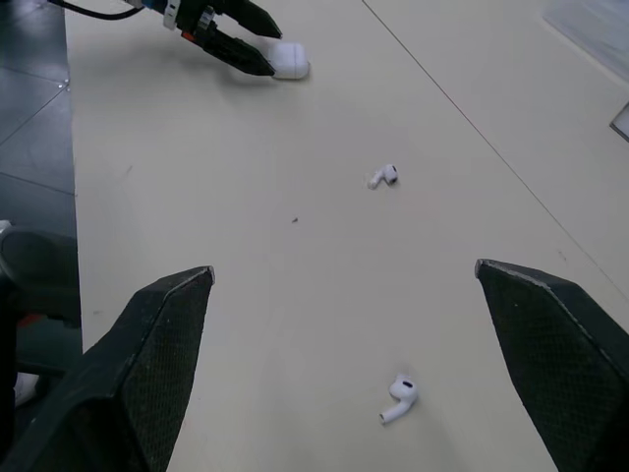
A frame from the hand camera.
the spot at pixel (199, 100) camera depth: 379 millimeters
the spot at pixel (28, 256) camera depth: 381 millimeters
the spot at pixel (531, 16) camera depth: 532 millimeters
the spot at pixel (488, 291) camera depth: 99 millimeters
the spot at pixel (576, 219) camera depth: 328 millimeters
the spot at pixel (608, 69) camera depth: 471 millimeters
